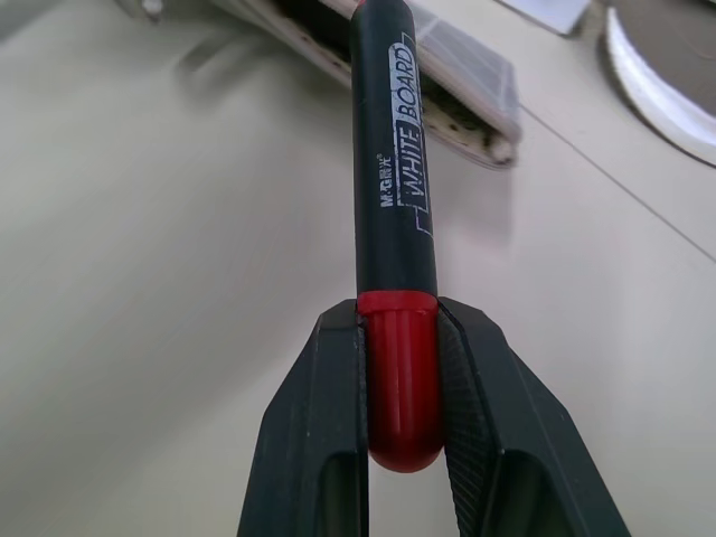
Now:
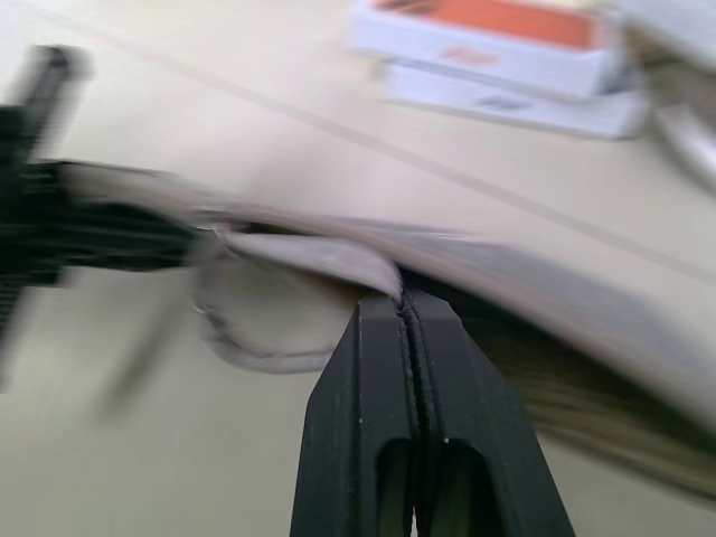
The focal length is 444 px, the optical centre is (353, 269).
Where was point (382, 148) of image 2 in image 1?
out of view
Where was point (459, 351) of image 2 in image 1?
on the gripper
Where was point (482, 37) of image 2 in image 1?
out of view
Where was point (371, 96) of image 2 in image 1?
out of view
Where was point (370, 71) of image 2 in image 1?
out of view
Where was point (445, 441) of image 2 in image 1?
on the gripper
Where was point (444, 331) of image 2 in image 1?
on the gripper
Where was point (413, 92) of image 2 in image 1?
out of view
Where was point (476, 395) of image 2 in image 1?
on the gripper
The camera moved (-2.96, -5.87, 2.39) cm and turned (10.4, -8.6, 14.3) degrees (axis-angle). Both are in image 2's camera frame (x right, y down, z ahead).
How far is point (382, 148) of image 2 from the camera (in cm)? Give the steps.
Same point in image 1: out of view, so can't triangulate
Estimated depth ≈ 29.6 cm
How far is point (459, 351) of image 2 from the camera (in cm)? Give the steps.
Same point in image 1: it moves with the camera, so can't triangulate
Estimated depth ≈ 7.0 cm
